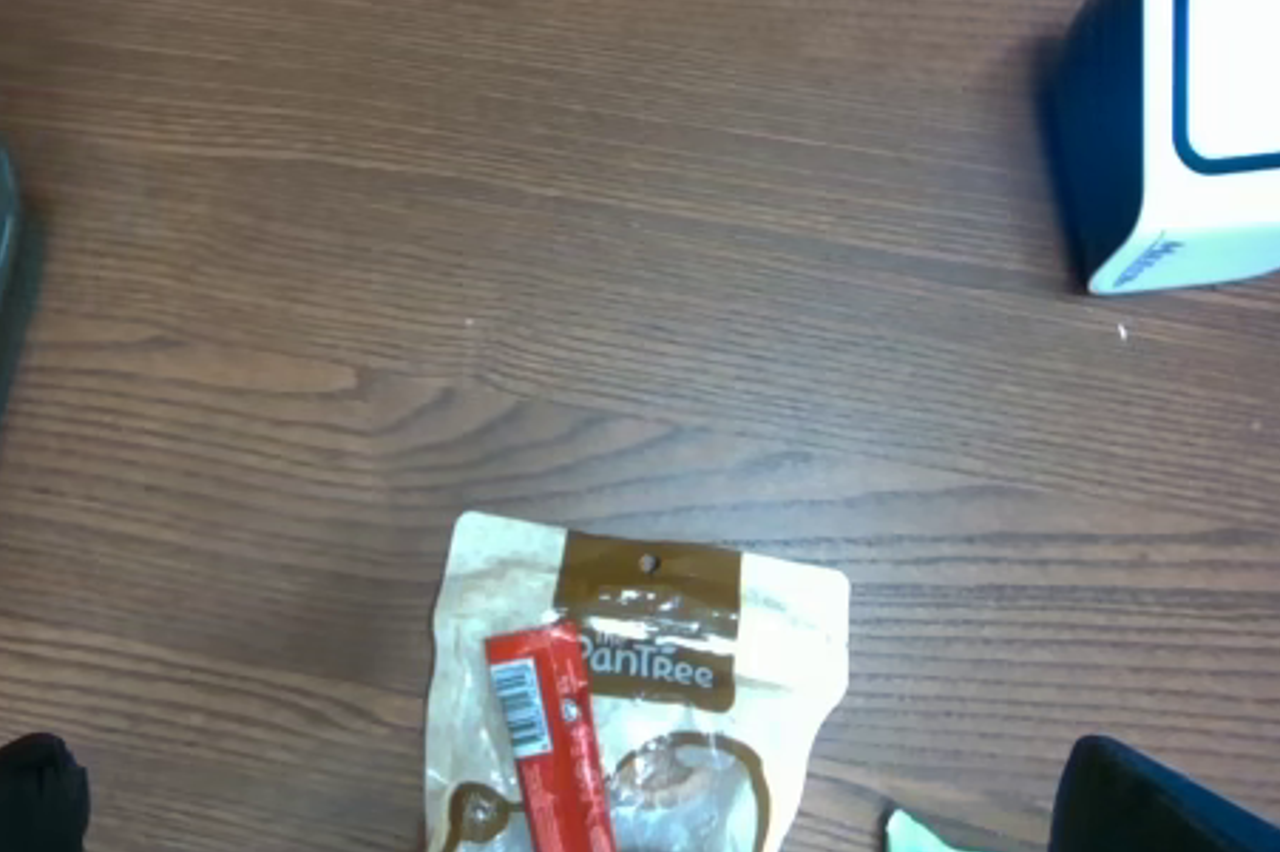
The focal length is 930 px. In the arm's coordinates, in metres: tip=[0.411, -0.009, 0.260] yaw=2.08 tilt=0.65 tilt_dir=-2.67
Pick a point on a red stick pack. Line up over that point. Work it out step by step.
Red stick pack: pixel (537, 683)
Going straight down, the gripper lands at: (533, 689)
Error right in the picture: about 0.001 m
Error up in the picture: about 0.003 m
Picture right, in the arm's axes = (cos(yaw), sin(yaw)) = (cos(2.08), sin(2.08)) = (-0.487, 0.873)
Picture up, in the arm's axes = (-sin(yaw), cos(yaw)) = (-0.873, -0.487)
Move = error right * picture right + error up * picture up = 0.001 * (-0.487, 0.873) + 0.003 * (-0.873, -0.487) = (-0.003, -0.001) m
Goal = tip + move = (0.411, -0.009) + (-0.003, -0.001) = (0.408, -0.010) m
Length of the move = sqrt((-0.003)^2 + (-0.001)^2) = 0.003 m
Lined up to begin with (within 0.02 m)? 0.003 < 0.02, so yes
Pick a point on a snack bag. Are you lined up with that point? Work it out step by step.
Snack bag: pixel (713, 626)
Going straight down, the gripper lands at: (533, 689)
Error right in the picture: about 0.066 m
Error up in the picture: about 0.022 m
Picture right, in the arm's axes = (cos(yaw), sin(yaw)) = (cos(2.08), sin(2.08)) = (-0.487, 0.873)
Picture up, in the arm's axes = (-sin(yaw), cos(yaw)) = (-0.873, -0.487)
Move = error right * picture right + error up * picture up = 0.066 * (-0.487, 0.873) + 0.022 * (-0.873, -0.487) = (-0.051, 0.047) m
Goal = tip + move = (0.411, -0.009) + (-0.051, 0.047) = (0.360, 0.038) m
Length of the move = sqrt((-0.051)^2 + 0.047^2) = 0.069 m
Lined up (within 0.02 m)? 0.069 >= 0.02, so no
